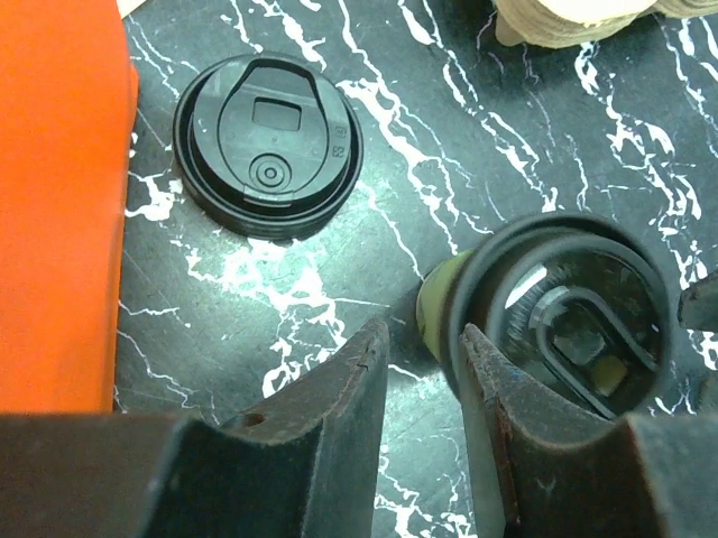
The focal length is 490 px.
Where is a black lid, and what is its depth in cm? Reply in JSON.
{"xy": [267, 131], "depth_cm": 22.3}
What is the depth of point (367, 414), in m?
0.103
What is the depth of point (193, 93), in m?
0.219
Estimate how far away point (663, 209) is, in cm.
35.0
